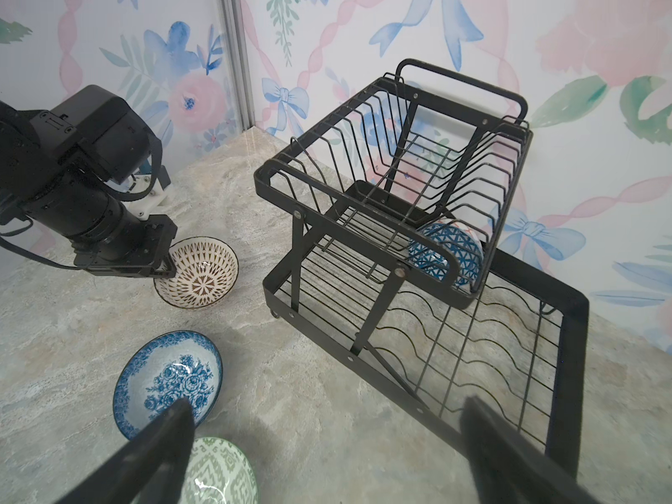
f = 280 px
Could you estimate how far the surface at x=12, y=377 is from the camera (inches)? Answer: Close to 13.9 in.
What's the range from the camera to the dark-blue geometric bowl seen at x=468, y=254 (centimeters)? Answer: 41.9 cm or so.
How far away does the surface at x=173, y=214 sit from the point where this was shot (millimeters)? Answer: 535 mm or so.
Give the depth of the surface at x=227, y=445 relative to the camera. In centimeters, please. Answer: 29.3 cm.
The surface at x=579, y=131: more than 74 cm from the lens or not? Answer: Nope.
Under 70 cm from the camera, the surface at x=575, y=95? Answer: Yep.
